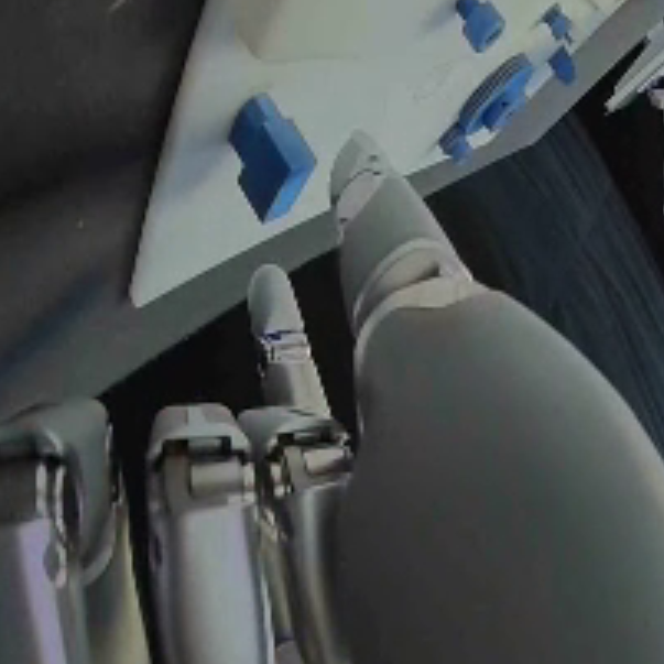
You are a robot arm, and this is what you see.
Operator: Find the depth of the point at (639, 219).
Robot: 249.0 cm
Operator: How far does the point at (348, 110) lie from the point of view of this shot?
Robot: 17.9 cm
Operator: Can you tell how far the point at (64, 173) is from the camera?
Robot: 10.5 cm
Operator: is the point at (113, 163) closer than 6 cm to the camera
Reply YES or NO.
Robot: NO
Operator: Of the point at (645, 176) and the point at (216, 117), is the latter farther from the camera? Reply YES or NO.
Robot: NO
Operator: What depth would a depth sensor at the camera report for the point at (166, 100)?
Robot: 11.5 cm
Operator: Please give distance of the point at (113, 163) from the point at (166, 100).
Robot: 2.1 cm
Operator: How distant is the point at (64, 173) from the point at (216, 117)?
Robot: 4.6 cm
